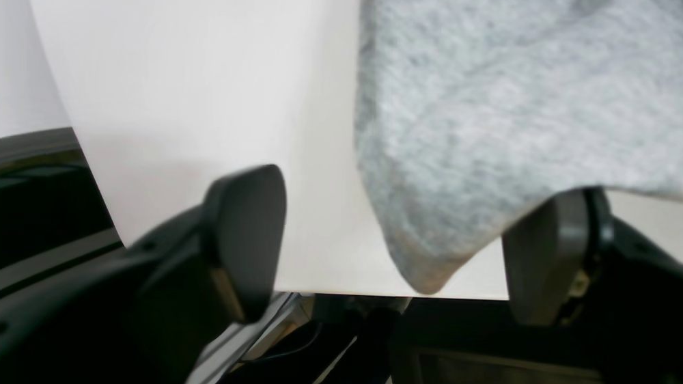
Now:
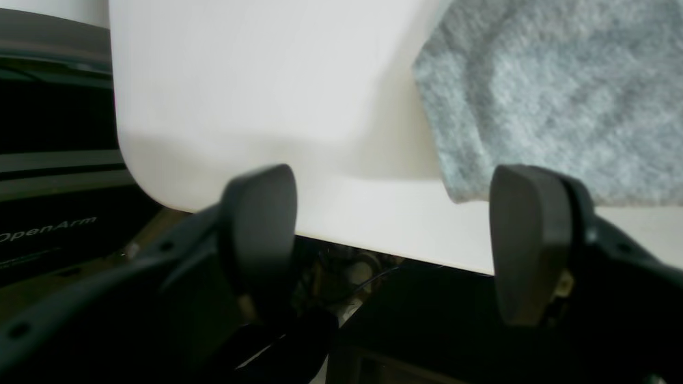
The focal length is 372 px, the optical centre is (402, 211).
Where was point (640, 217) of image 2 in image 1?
hidden
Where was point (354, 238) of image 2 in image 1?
[331, 283]
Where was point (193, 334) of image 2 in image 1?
on the gripper
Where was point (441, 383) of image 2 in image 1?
[499, 365]
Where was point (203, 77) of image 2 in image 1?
[165, 164]
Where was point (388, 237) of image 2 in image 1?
[359, 278]
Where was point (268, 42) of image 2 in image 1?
[202, 119]
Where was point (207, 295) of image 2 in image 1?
on the gripper
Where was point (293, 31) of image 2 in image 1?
[219, 104]
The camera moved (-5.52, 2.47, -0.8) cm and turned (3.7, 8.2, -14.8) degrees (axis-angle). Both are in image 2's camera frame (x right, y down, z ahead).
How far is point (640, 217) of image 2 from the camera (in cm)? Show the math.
In image 1: hidden, so can't triangulate
Depth ≈ 16.5 cm
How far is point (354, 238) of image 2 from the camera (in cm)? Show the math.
In image 1: (331, 283)
Lens distortion: small
Corrected for the turn = (331, 283) rotated by (-3.7, -8.2, 14.8) degrees = (253, 283)
Parallax in x = 253 - 354 = -101 px
Pixels from centre = 253 - 402 = -149 px
Depth = (focal length * move right - pixels from centre * move ahead) / parallax = (372 * (-5.52) - (-149) * (-0.8)) / (-101) = (-2053.44 - 119.2) / (-101) = -2172.64 / (-101) = 21.5 cm
